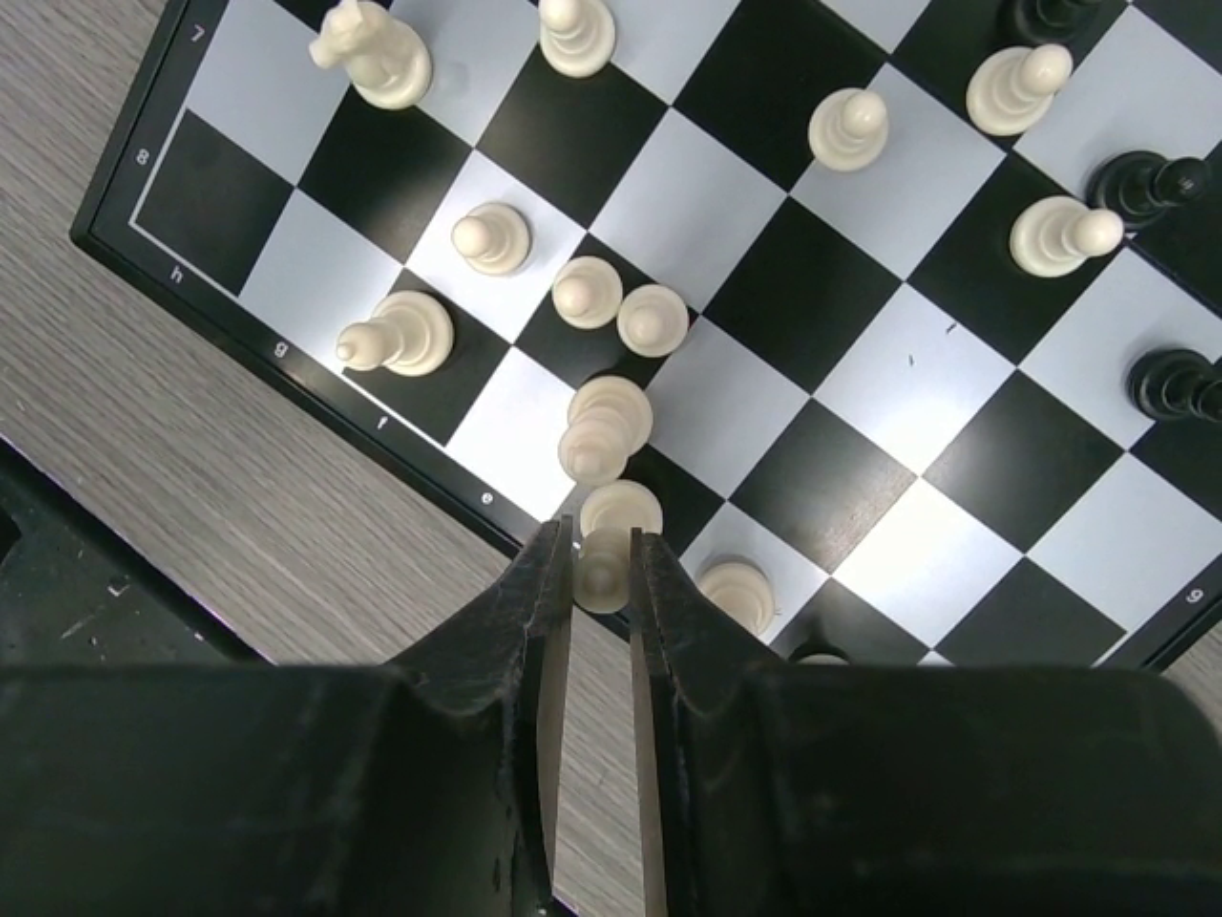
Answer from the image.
Operator: Depth to the small cream-white plastic pawn at (850, 125), please.
Robot: 5.3 inches
Operator: I need the width of the square at (690, 209).
Robot: 1.2 inches
Operator: Out of the white pawn at (1012, 90) and the square at (690, 209), which one is the farther away?
Robot: the square
Operator: What distance separates the white pawn at (1012, 90) from the black-and-white checkered chessboard at (898, 425)?
Robot: 2.7 inches
Operator: What's the camera depth reading for the black-and-white checkered chessboard?
Robot: 6.6 inches
